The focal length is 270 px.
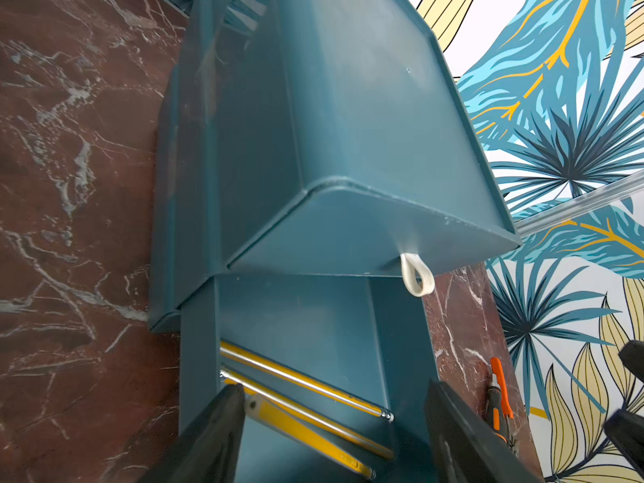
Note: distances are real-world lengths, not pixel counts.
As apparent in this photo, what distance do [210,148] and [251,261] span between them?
0.207 ft

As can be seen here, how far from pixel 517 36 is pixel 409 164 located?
48.3 cm

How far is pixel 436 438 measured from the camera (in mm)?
86

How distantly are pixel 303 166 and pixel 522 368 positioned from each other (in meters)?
0.889

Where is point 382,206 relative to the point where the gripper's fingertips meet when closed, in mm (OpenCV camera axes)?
(15, -61, -8)

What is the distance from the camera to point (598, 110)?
494mm

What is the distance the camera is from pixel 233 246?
0.108 meters

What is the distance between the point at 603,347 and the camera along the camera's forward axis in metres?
0.583

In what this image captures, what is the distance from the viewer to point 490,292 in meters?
0.752

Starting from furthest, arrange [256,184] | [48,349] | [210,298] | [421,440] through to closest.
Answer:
[421,440] > [48,349] > [210,298] > [256,184]

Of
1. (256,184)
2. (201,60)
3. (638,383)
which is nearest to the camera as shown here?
(256,184)

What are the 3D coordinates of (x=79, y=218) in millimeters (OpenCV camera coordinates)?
(-189, -17, 222)

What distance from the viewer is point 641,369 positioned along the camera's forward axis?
5.77 inches

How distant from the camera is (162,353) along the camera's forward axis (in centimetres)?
22.4

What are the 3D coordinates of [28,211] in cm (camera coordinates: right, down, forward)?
(-21.0, -2.0, 20.5)

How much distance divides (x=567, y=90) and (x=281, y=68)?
63.0 centimetres

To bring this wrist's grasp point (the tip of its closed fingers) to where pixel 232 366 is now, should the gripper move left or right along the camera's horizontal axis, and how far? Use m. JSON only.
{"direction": "left", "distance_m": 0.062}

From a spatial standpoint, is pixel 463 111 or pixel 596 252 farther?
pixel 596 252

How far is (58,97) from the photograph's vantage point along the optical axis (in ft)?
0.799

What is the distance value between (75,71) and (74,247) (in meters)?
0.162

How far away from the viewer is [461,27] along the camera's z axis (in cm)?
39.7

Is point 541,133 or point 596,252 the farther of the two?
point 596,252

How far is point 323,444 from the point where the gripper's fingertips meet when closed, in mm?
134

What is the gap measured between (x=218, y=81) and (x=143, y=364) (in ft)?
0.650

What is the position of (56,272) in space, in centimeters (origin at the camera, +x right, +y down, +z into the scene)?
(-18.8, 2.0, 20.3)

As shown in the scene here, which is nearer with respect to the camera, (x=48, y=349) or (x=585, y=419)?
(x=48, y=349)

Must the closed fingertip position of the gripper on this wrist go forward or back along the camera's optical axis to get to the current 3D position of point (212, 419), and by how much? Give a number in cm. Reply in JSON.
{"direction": "back", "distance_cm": 1.9}
